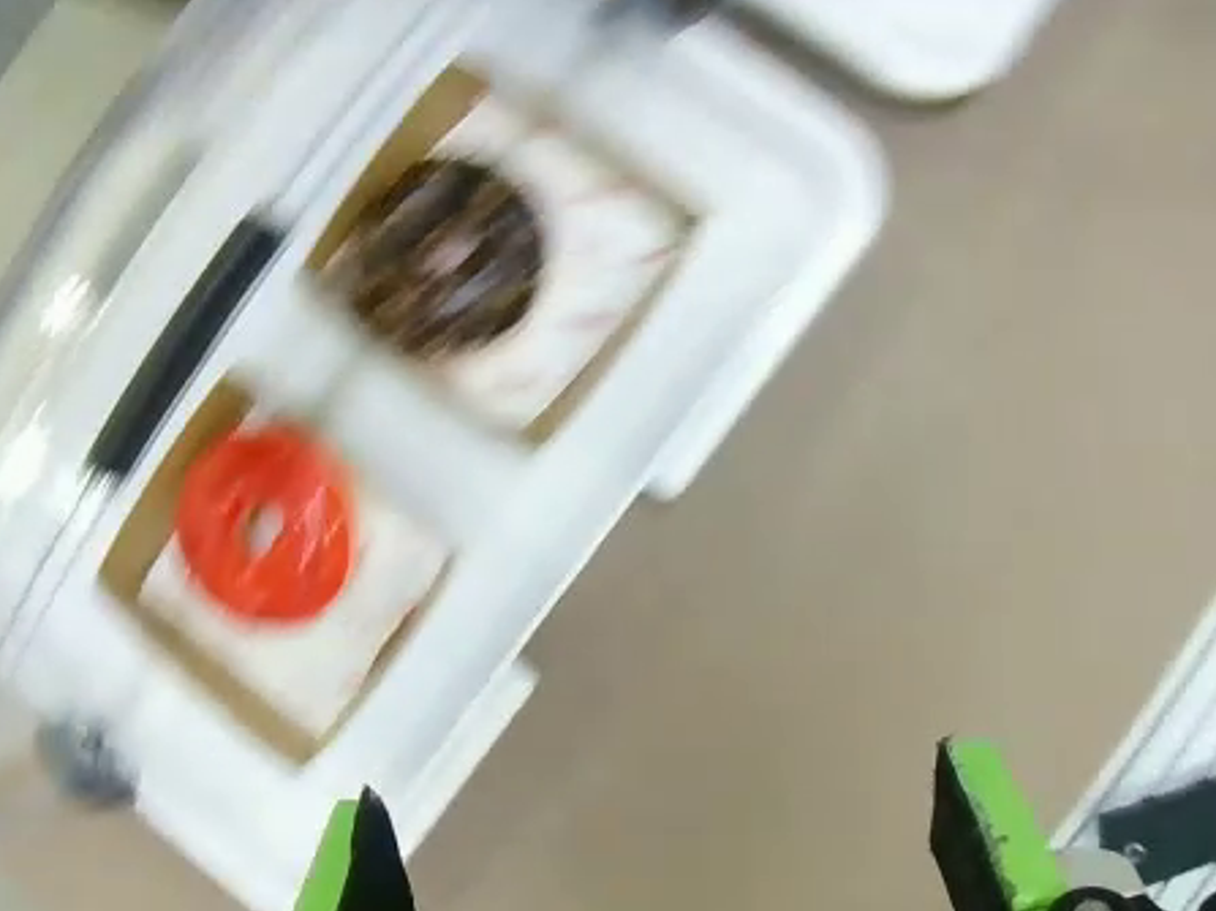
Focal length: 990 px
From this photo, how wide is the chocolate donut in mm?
89 mm
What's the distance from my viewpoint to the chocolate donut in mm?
429 mm
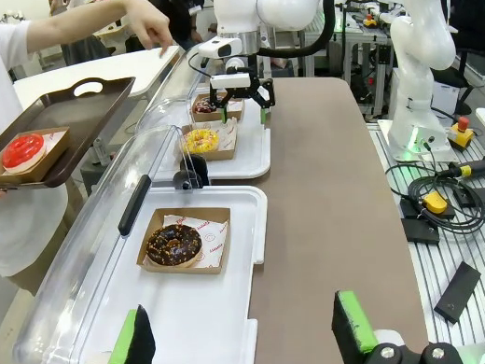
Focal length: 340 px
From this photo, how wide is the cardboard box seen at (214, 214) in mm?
149 mm
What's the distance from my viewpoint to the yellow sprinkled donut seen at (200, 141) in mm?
773 mm
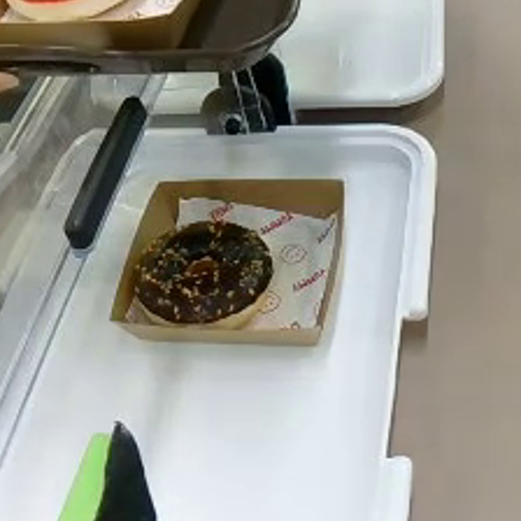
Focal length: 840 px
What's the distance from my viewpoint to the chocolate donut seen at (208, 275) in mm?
553 mm
